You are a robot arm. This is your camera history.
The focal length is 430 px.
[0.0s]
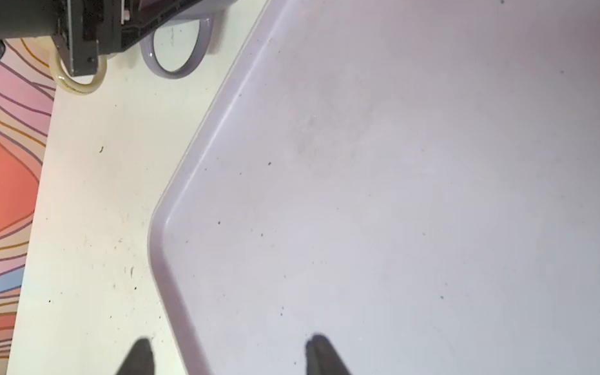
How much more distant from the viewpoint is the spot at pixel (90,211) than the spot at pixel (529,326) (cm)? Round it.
The offset in depth of the spot at pixel (90,211) relative to the spot at pixel (529,326) is 27 cm.

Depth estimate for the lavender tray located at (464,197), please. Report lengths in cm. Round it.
The distance from the camera to the lavender tray located at (464,197) is 19 cm.

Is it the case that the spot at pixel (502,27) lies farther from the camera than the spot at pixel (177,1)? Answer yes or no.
no

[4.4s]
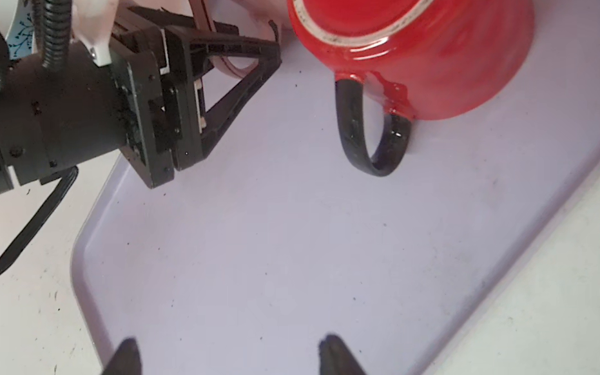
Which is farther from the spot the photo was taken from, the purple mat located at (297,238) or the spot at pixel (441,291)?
Measured from the camera, the farther of the purple mat located at (297,238) and the spot at pixel (441,291) is the purple mat located at (297,238).

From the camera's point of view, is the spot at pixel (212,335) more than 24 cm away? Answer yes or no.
yes

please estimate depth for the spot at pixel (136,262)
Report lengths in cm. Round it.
The depth of the spot at pixel (136,262) is 36 cm.

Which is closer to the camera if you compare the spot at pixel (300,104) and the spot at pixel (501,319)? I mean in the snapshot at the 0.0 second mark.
Out of the spot at pixel (300,104) and the spot at pixel (501,319), closest to the camera is the spot at pixel (501,319).

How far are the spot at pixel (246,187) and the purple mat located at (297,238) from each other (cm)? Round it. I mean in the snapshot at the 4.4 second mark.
As the crow flies, the spot at pixel (246,187) to the purple mat located at (297,238) is 5 cm.

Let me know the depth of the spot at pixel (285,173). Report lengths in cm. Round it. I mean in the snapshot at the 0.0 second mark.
The spot at pixel (285,173) appears at a camera distance of 26 cm.

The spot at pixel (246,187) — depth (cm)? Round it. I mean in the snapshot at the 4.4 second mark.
The camera's distance to the spot at pixel (246,187) comes out to 30 cm.

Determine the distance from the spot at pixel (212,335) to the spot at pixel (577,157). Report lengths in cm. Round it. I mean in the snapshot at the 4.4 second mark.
Measured point to point, the spot at pixel (212,335) and the spot at pixel (577,157) are 23 cm apart.

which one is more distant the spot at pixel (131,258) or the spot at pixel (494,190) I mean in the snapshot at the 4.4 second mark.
Looking at the spot at pixel (131,258) and the spot at pixel (494,190), the one further back is the spot at pixel (131,258).

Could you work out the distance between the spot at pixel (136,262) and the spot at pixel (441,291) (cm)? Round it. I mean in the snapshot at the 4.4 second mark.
A string stretched from the spot at pixel (136,262) to the spot at pixel (441,291) would measure 24 cm.

